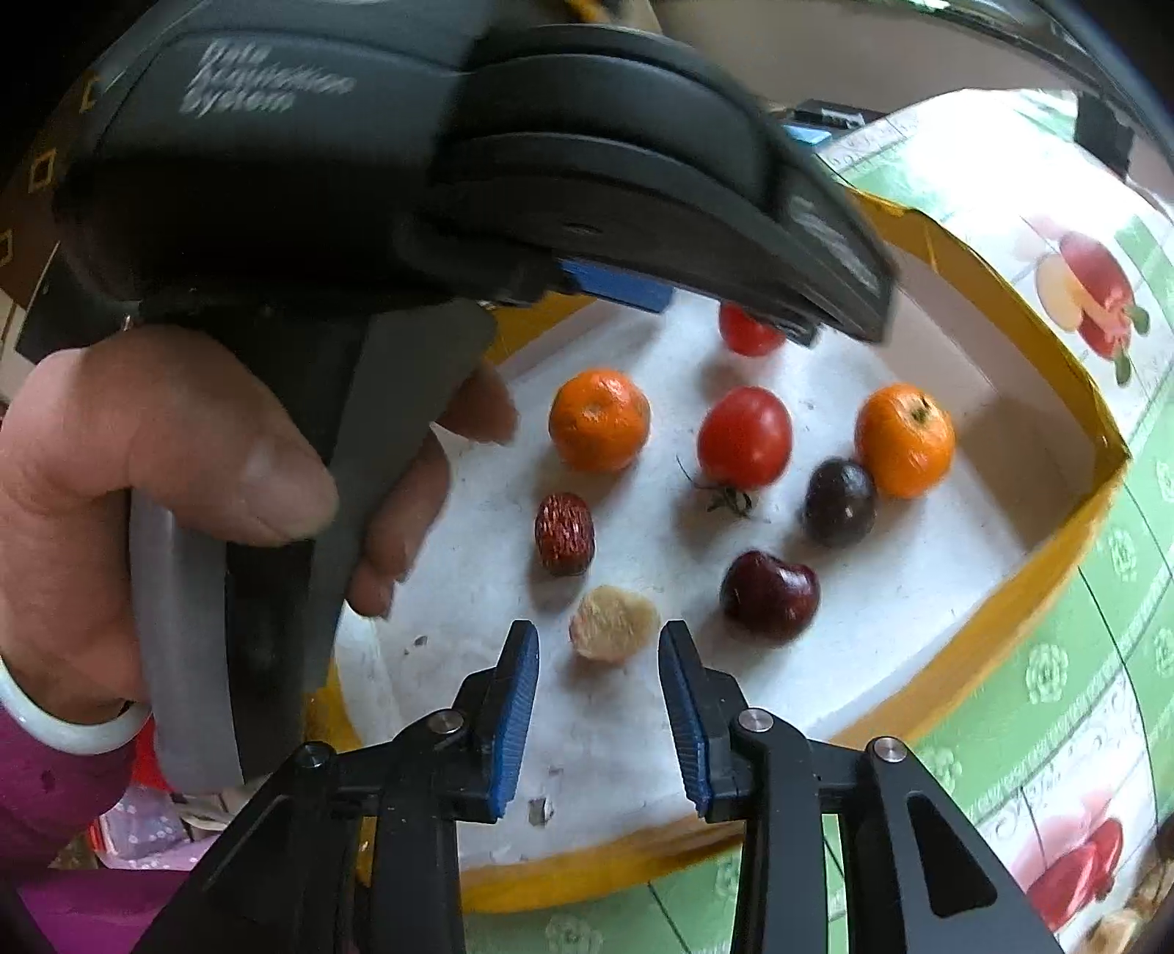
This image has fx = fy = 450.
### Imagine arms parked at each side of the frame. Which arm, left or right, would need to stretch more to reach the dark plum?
Left.

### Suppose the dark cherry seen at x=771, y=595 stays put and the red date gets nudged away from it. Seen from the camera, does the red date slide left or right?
Left.

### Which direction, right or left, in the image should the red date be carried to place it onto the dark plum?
Right.

